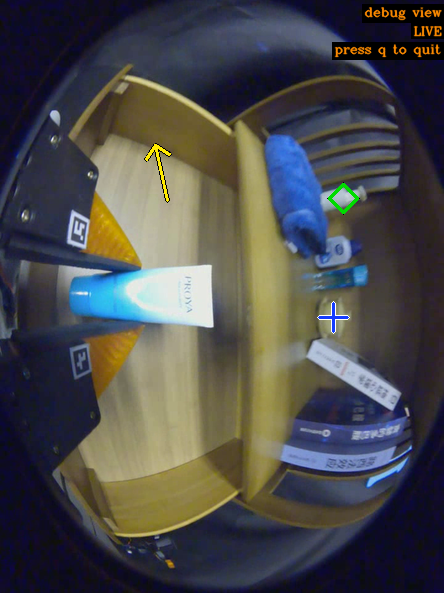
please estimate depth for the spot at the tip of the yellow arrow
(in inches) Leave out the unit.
9.1
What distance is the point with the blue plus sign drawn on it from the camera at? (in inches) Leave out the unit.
13.2
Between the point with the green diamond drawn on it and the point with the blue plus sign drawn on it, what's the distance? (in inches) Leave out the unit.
9.6
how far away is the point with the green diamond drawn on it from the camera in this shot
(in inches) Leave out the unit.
12.0
